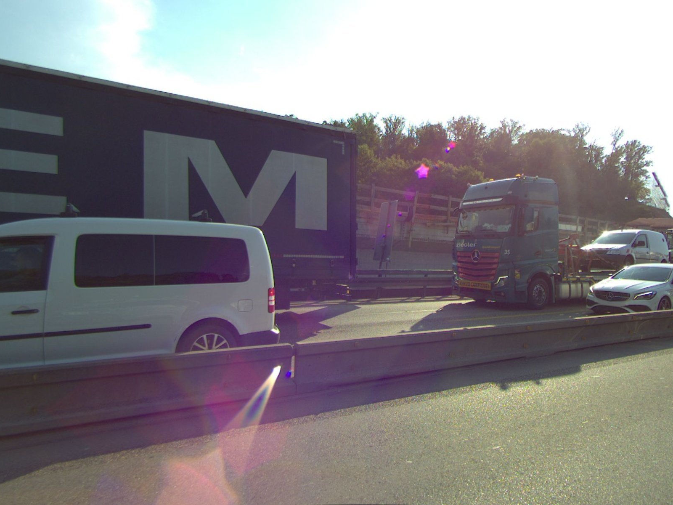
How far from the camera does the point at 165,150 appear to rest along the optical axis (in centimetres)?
743

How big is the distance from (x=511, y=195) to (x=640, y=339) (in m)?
5.27

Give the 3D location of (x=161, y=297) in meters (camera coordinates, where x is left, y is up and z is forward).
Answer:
(1.89, -0.47, 4.62)

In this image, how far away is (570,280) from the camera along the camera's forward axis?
497 inches

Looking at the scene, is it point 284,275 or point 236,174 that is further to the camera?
point 236,174

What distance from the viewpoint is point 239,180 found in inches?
313

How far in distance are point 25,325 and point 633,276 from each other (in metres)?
12.9

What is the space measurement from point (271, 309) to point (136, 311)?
4.81 ft

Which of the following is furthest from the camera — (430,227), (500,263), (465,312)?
(430,227)

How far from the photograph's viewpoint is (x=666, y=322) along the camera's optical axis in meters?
5.64

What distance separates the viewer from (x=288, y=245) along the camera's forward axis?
5.49 meters

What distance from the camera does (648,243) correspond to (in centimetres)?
1540

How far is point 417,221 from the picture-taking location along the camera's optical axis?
66.3ft

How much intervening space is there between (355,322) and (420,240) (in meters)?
12.9

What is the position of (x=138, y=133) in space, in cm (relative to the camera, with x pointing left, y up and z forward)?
(332, 192, 726)

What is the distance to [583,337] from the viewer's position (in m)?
6.81

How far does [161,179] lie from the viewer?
24.3 ft

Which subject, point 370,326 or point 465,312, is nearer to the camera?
point 370,326

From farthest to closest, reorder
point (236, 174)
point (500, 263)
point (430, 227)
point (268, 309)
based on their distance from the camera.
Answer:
point (430, 227), point (500, 263), point (236, 174), point (268, 309)

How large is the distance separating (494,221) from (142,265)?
11498 millimetres

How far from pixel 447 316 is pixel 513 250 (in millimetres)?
3417

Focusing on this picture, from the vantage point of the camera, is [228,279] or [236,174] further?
[236,174]

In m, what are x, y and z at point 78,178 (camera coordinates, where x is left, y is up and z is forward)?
(4.04, 1.12, 6.83)
